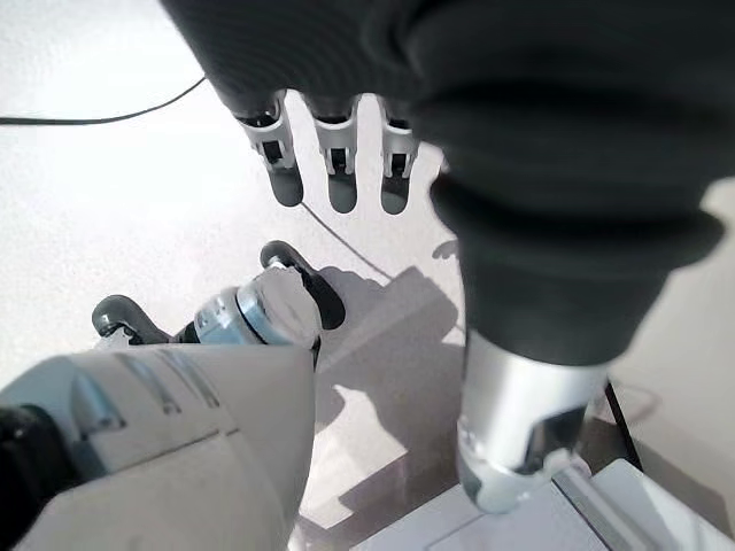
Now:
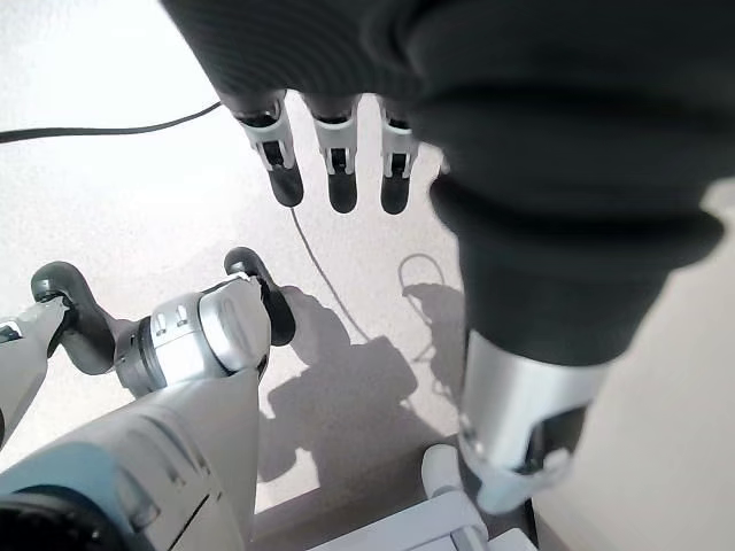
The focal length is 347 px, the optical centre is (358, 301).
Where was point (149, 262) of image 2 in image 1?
[192, 277]
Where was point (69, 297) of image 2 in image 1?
[130, 326]
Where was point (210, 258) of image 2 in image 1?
[247, 261]
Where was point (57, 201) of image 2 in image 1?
[94, 239]
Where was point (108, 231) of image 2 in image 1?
[147, 256]
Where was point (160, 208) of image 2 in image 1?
[187, 221]
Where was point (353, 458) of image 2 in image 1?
[429, 423]
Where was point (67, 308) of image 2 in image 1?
[130, 337]
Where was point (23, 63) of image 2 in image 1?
[24, 112]
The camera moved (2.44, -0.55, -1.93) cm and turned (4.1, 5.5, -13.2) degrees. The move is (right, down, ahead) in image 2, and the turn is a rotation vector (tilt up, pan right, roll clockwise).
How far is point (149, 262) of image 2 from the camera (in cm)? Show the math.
Match in image 1: (192, 277)
Lens distortion: small
With the camera's turn undone = (192, 277) rotated by (-4.1, -5.5, 13.2) degrees = (158, 258)
Disparity in x = 158 − 149 = 9 px, too small to triangulate
Depth ≈ 65.3 cm
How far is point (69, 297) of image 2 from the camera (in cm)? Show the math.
Match in image 1: (130, 326)
Lens distortion: small
With the camera's turn undone = (130, 326) rotated by (-4.1, -5.5, 13.2) degrees = (76, 293)
Disparity in x = 76 − 69 = 7 px, too small to triangulate
Depth ≈ 54.4 cm
